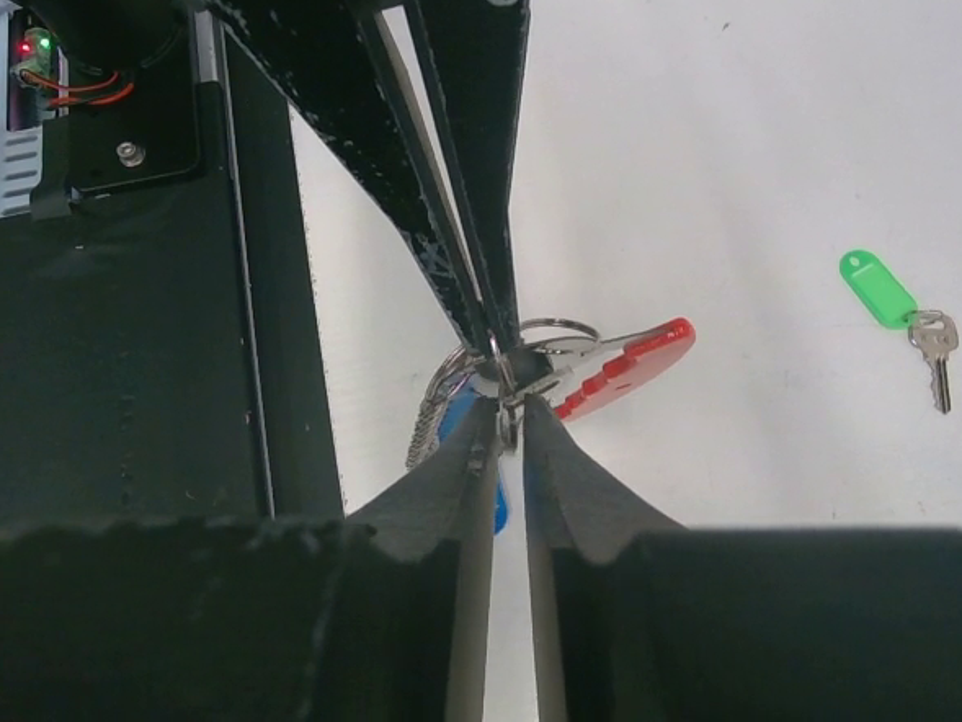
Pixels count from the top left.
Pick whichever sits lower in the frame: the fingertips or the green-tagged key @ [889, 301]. The fingertips.
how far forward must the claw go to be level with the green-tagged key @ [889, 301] 14.3 cm.
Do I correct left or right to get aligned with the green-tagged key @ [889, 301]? Right.
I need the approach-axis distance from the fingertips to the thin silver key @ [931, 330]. 13.0 cm.
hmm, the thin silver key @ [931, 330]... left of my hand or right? Right.
